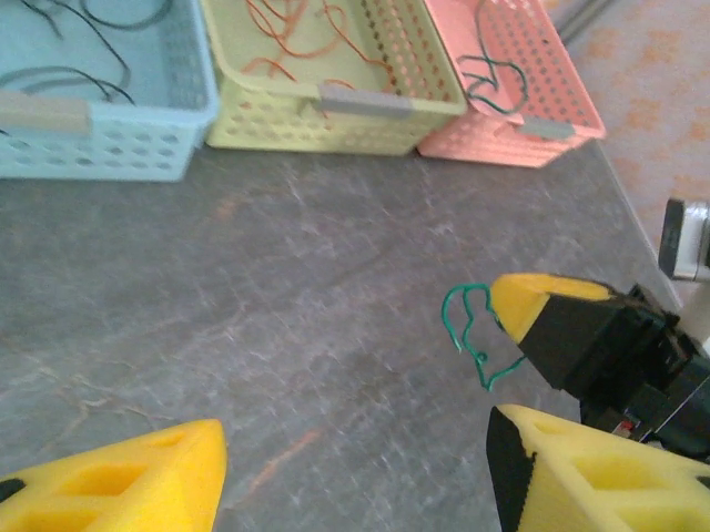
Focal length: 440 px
Query: I want to know how far the spot at pixel x=21, y=202 is from the spot at pixel x=77, y=161. Answer in centimeters.
Result: Roughly 4.3 centimetres in a straight line.
Query: At what distance from the camera does the spot at pixel x=680, y=152 appear (centimeters)?
Result: Maybe 63.2 centimetres.
Query: Estimate how far the spot at pixel x=87, y=237 lies from the spot at pixel x=551, y=194 in the physical scene. Answer in centimeters.
Result: 48.6 centimetres
